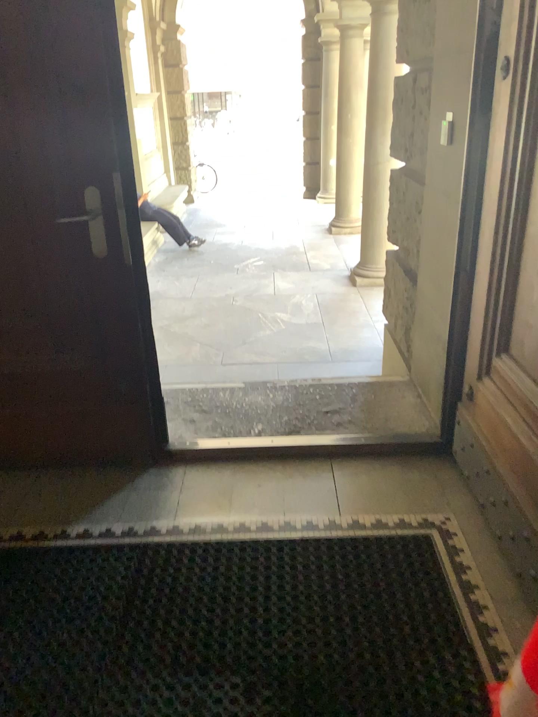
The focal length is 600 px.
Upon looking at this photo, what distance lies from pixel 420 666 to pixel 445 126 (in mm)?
1912

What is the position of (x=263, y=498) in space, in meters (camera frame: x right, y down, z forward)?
(-0.02, 0.57, 2.28)

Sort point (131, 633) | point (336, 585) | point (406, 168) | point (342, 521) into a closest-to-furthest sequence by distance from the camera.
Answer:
point (131, 633), point (336, 585), point (342, 521), point (406, 168)

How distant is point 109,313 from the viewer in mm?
2172

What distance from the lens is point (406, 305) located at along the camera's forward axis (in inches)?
133

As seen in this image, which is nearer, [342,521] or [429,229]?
[342,521]

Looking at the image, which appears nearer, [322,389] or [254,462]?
[254,462]

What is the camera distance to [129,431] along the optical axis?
7.80ft

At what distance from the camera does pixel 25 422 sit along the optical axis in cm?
235

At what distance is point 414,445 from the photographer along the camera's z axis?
2.51 metres

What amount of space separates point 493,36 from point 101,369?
1.72 meters

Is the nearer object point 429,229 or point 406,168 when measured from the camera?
point 429,229

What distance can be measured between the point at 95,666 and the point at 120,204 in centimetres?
143

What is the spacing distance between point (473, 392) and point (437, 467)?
17.4 inches

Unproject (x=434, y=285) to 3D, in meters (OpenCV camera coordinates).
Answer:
(0.77, -0.30, 2.76)

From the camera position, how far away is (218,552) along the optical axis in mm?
2020

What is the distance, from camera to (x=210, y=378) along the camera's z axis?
498cm

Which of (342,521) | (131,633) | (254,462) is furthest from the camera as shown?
(254,462)

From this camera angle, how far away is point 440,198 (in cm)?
256

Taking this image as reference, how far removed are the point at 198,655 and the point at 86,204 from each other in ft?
4.75

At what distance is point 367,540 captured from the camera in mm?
2029

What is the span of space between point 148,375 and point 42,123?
0.96 m

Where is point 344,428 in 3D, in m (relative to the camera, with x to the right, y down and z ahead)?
(0.34, 0.34, 2.63)
